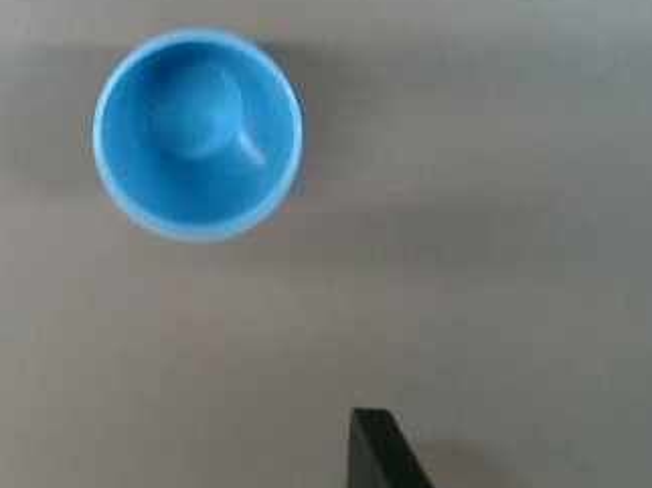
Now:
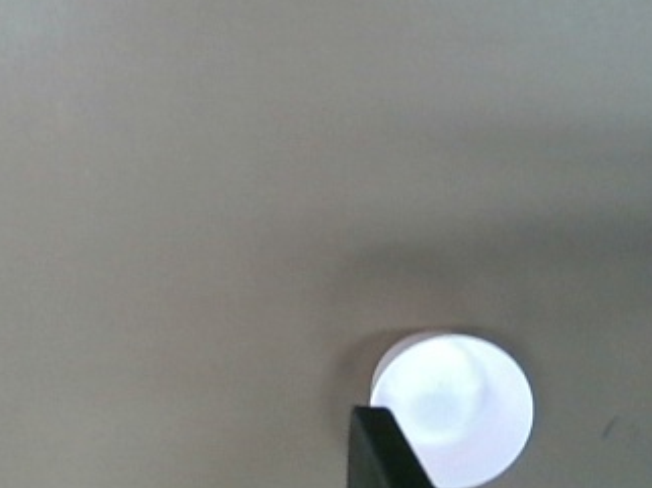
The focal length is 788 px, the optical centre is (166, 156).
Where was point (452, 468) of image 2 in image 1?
out of view
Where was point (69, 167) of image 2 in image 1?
[12, 321]
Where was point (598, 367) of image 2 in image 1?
out of view
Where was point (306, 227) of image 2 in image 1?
[329, 412]
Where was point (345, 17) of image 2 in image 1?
[400, 139]
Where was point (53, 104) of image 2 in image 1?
out of view
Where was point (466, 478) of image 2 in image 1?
out of view
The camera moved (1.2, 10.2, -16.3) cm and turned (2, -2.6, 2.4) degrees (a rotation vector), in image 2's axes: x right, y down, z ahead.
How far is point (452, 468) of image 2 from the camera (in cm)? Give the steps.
Same point in image 1: out of view, so can't triangulate
Depth by eye ≈ 59.2 cm
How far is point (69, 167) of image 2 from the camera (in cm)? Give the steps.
Same point in image 1: (12, 321)
Lens distortion: small
With the camera's turn undone = (12, 321) rotated by (-2, 2.6, -2.4) degrees = (55, 354)
Disparity in y = 354 - 167 = 187 px
Pixels from centre = 354 - 156 = 198 px
Depth = (focal length * move down - pixels from centre * move ahead) / disparity = (788 * 10.2 - 198 * (-16.3)) / 187 = (8037.6 - (-3227.4)) / 187 = 11265 / 187 = 60.2 cm
